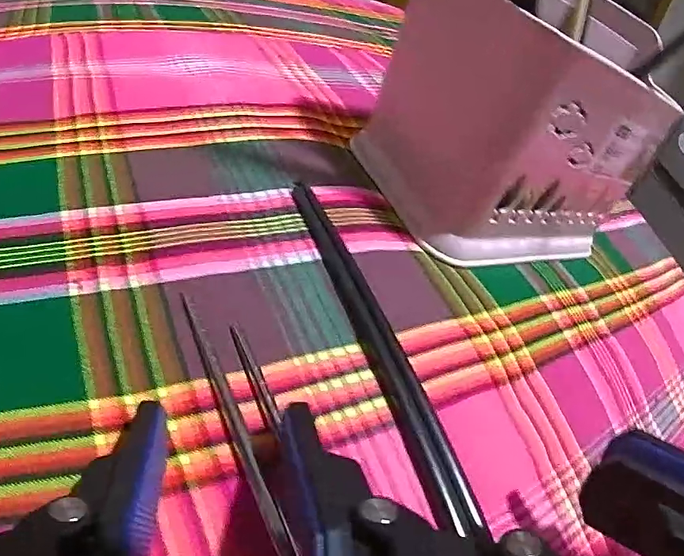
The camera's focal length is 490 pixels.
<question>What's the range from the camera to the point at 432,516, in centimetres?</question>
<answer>13.1</answer>
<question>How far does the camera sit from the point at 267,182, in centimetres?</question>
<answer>20.4</answer>
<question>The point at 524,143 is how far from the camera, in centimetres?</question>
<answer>17.7</answer>
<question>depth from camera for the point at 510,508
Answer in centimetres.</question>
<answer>14.2</answer>
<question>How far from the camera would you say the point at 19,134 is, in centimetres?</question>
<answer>17.2</answer>
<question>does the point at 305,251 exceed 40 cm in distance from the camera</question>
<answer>no</answer>
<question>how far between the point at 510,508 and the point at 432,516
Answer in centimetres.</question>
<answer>3.2</answer>
